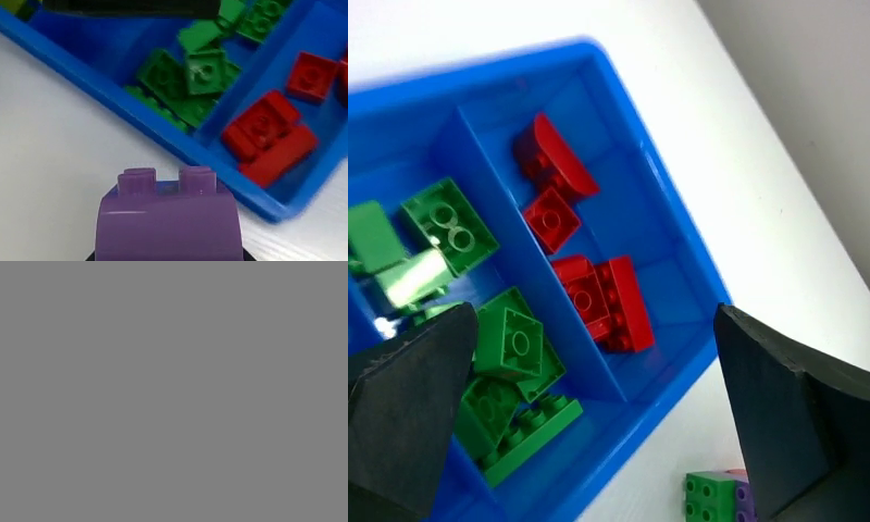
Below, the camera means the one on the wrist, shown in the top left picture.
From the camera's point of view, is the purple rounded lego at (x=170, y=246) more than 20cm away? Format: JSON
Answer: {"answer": false}
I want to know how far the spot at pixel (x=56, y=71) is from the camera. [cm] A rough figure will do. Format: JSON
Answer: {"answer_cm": 41}
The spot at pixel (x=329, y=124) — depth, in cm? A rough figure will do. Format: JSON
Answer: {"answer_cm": 36}
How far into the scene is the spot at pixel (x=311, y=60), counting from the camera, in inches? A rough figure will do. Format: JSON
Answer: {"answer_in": 14}
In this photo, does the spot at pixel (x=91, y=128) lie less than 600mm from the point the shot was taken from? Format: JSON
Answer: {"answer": true}
